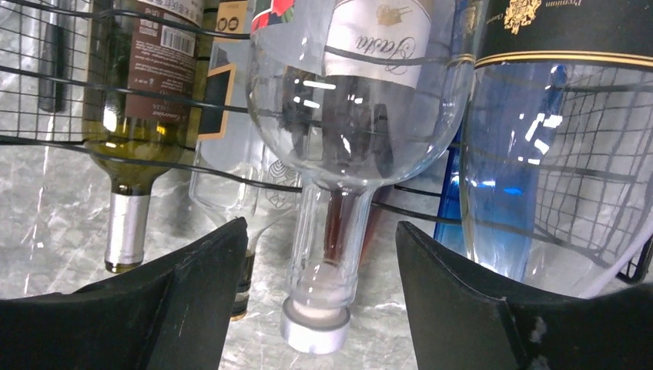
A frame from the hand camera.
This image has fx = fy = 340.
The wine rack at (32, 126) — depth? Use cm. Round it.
34

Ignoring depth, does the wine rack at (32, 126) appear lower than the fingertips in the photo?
no

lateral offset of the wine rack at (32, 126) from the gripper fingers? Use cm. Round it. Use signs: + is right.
-30

